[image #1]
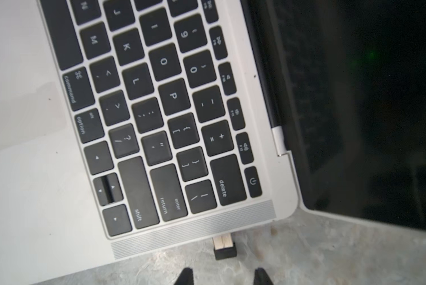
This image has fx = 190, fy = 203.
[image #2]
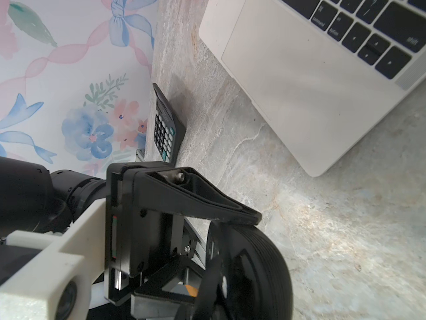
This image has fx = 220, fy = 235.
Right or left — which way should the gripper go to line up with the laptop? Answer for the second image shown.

right

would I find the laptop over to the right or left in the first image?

left

